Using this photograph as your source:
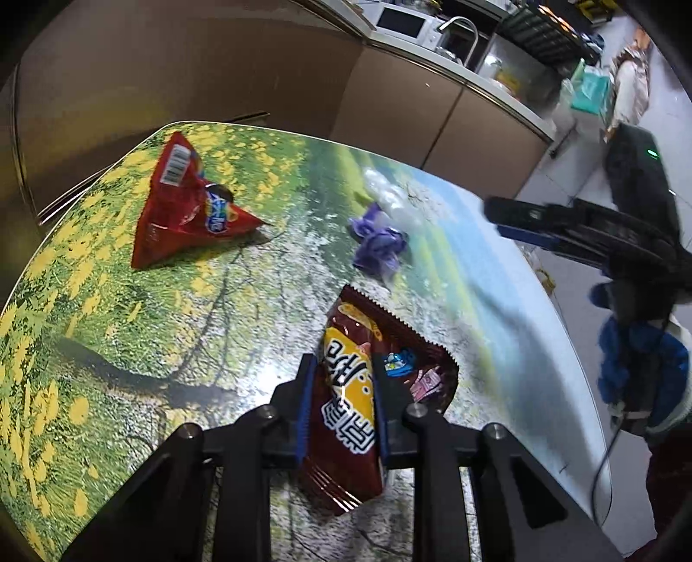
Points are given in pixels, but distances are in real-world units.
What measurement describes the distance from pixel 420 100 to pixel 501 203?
3.405 feet

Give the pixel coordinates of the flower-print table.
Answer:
[108, 303]

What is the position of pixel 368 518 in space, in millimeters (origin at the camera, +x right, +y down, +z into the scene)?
(12, 106, 90)

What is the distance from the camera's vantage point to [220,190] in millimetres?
150

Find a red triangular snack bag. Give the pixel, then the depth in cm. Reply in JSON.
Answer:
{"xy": [186, 208], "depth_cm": 13.3}

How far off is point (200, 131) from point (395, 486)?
43.3cm

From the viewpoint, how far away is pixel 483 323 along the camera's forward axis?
207 mm

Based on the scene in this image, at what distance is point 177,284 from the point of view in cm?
13.8

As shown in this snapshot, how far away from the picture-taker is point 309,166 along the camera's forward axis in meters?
0.29

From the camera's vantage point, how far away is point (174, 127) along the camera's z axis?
10.95 inches

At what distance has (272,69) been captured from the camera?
426mm

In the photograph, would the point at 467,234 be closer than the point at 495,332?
No

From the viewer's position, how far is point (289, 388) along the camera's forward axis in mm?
91

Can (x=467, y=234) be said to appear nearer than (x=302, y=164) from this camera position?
No

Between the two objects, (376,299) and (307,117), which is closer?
(376,299)

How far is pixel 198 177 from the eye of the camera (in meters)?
0.14

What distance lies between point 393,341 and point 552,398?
0.20 m

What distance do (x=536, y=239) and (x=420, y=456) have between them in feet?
0.66

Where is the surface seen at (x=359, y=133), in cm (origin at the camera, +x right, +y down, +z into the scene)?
(7.7, -70.4, 103.4)
